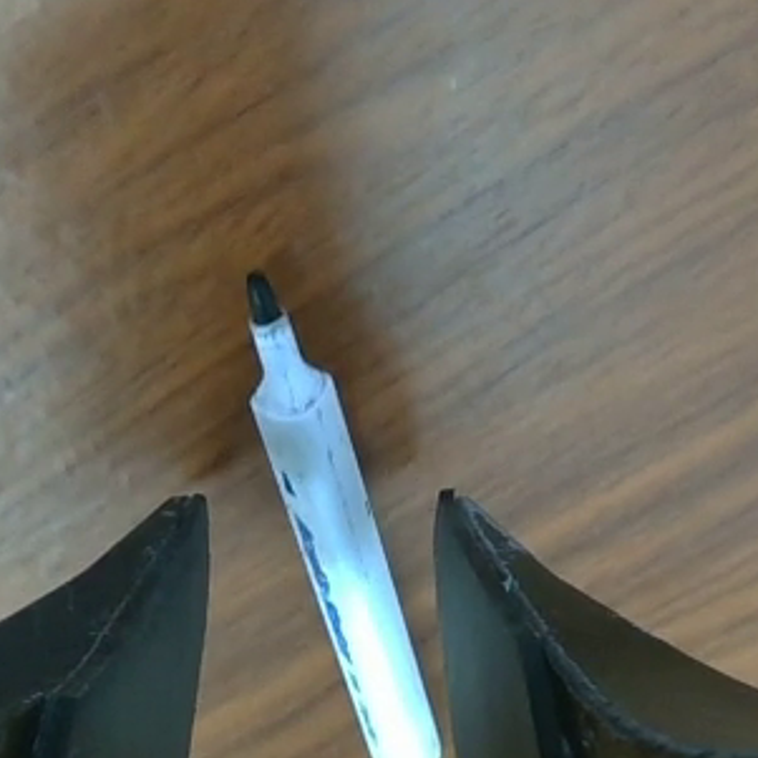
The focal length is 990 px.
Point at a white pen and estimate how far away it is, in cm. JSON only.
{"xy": [298, 416], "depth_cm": 14.8}
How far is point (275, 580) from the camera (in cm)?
17.3
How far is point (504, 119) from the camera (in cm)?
14.0
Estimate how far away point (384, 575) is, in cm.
16.7
